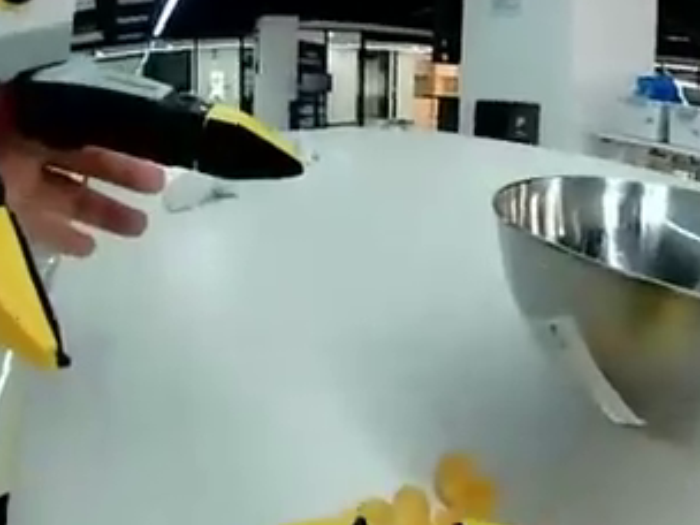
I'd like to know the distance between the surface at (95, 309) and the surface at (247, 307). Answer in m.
approx. 0.117 metres
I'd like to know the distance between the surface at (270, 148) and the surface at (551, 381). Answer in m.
approx. 0.171 metres
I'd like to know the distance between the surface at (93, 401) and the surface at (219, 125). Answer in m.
approx. 0.146 metres
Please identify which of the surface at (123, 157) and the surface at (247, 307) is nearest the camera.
the surface at (123, 157)
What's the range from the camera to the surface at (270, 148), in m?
approx. 0.204 metres
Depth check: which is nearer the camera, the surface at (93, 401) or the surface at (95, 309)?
the surface at (93, 401)
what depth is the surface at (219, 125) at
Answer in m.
approx. 0.196 metres
